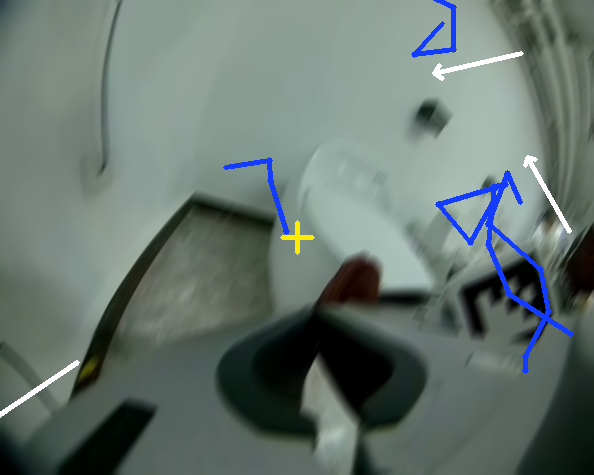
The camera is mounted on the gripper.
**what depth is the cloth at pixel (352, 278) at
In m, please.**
0.192

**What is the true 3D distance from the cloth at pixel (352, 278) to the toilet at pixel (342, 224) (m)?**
0.201

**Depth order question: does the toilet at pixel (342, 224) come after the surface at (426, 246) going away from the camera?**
nope

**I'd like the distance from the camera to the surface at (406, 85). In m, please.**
0.595

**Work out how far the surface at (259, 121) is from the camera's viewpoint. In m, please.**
0.704

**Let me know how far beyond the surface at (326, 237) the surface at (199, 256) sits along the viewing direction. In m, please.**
0.382

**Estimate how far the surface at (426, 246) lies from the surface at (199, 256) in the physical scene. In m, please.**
1.350

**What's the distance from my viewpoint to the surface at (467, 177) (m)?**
0.954

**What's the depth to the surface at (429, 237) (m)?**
0.992

